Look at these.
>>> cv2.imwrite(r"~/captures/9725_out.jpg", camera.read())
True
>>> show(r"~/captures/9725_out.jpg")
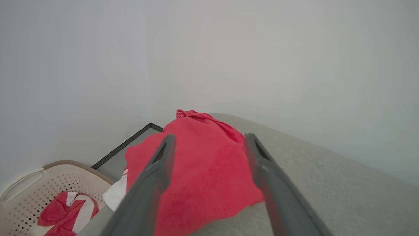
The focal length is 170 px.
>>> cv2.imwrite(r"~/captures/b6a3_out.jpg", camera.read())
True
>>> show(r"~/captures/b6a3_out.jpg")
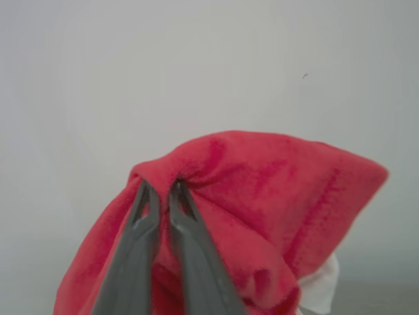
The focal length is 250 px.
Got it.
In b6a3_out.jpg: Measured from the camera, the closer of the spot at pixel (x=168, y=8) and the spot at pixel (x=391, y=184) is the spot at pixel (x=168, y=8).
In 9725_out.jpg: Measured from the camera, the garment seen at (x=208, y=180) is 21.3 cm away.
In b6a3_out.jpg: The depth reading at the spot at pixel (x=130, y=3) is 40.9 cm.
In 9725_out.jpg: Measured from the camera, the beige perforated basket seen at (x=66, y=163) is 47.7 cm away.
